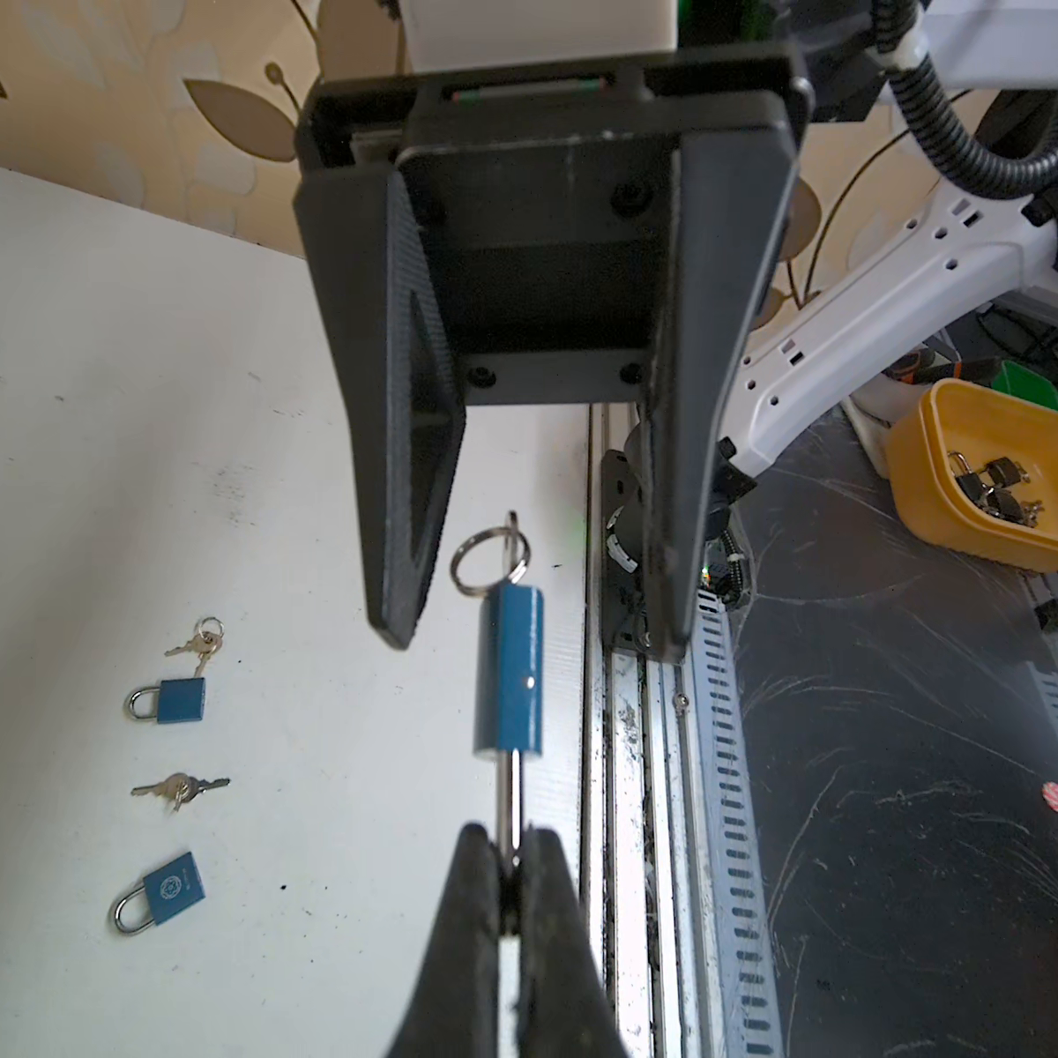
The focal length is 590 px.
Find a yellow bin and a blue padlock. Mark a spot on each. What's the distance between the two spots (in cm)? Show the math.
Yellow bin: at (970, 420), depth ~ 66.4 cm
Blue padlock: at (176, 692), depth ~ 36.9 cm
Gap in the image plane ~ 75.5 cm
Depth gap = 66.4 - 36.9 = 29.5 cm
Total distance = sqrt(gap in the image plane**2 + depth gap**2) = sqrt(75.5**2 + 29.5**2) = 81.1 cm
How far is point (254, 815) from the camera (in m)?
0.35
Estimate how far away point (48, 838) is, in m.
0.32
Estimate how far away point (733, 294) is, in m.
0.10
